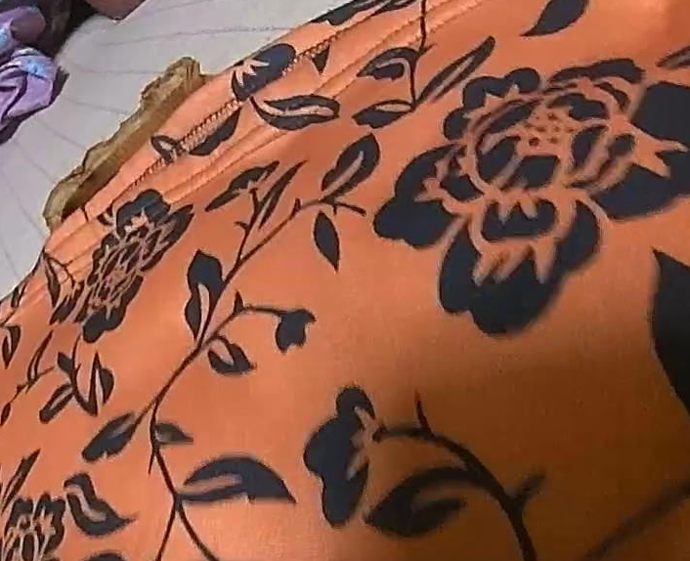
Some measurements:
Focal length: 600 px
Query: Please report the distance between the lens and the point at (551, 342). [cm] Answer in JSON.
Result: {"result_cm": 9.9}
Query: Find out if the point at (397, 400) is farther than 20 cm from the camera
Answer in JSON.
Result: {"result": false}
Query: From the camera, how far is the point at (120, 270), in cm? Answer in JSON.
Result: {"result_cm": 21.6}
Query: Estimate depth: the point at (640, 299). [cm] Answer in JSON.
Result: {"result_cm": 9.2}
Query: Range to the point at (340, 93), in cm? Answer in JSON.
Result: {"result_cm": 18.9}
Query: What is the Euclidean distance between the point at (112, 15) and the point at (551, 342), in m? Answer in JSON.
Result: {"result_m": 0.592}
